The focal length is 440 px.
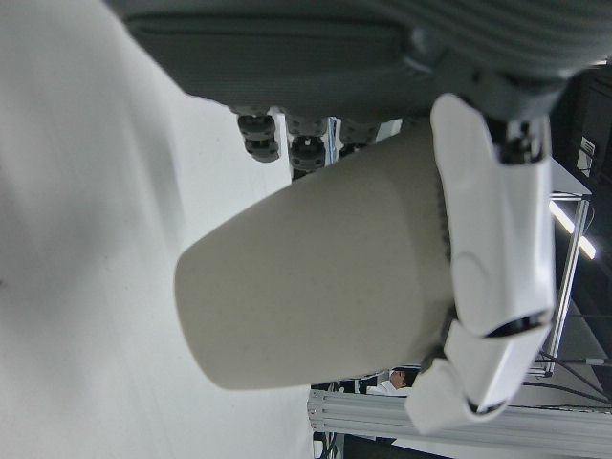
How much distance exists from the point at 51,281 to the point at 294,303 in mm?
121

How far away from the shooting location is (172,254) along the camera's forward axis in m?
0.280

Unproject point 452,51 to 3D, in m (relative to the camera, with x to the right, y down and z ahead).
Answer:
(0.024, -0.029, 0.072)

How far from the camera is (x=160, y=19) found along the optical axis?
0.074 metres

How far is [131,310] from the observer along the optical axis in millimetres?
236

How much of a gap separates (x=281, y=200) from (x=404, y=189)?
0.115 feet

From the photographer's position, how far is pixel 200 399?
32.3 centimetres

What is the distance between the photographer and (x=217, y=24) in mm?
73

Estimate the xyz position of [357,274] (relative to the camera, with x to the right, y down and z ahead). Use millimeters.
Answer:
(12, 12, 108)

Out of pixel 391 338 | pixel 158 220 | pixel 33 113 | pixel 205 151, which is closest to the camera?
pixel 391 338

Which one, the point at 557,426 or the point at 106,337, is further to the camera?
the point at 557,426

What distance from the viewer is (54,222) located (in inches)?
7.20

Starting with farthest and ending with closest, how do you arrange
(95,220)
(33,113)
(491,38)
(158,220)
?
(158,220), (95,220), (33,113), (491,38)

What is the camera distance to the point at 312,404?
28.18 inches

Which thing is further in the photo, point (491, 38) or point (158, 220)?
point (158, 220)

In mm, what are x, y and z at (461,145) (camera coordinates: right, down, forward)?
(27, -15, 79)

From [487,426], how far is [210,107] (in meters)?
0.618

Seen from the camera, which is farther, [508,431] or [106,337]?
[508,431]

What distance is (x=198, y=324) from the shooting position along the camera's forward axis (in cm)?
12.9

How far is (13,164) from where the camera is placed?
6.40 inches

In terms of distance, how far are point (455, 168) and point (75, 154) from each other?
0.565 ft

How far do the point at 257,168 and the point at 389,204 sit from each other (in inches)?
13.78

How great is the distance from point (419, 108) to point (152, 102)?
0.656ft
